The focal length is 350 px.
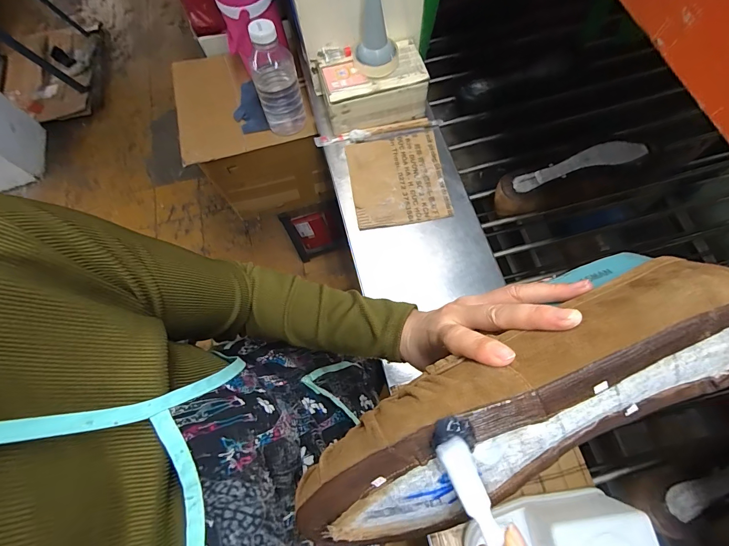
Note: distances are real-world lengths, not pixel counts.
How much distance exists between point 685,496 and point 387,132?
0.738m

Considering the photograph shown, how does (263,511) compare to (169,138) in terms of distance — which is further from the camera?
(169,138)

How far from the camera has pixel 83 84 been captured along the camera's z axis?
1930 mm

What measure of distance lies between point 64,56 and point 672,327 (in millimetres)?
2973

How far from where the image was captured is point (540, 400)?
0.173 metres

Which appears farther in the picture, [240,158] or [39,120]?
[39,120]

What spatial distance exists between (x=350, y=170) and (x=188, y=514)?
0.602 meters

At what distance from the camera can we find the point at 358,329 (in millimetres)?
328

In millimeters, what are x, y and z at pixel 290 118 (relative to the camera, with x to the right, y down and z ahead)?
(-176, -365, 828)

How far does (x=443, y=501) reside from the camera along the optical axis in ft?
0.667

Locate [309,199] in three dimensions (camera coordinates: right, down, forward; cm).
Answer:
(-17.3, -23.0, 109.4)

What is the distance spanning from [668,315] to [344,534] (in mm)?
219

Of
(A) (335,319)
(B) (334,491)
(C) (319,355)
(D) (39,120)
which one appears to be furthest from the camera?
(D) (39,120)

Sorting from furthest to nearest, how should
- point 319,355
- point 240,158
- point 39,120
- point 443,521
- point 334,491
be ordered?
1. point 39,120
2. point 240,158
3. point 319,355
4. point 443,521
5. point 334,491

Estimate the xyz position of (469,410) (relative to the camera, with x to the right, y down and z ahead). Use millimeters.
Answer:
(52, 68, 173)

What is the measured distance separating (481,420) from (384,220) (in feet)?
1.648

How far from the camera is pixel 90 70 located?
6.485ft

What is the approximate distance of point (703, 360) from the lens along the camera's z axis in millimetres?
186

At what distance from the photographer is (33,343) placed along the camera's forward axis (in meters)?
0.156

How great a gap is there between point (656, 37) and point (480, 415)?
0.322m

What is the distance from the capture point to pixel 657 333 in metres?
0.175

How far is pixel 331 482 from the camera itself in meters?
0.192

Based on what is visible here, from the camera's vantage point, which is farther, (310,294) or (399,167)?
(399,167)
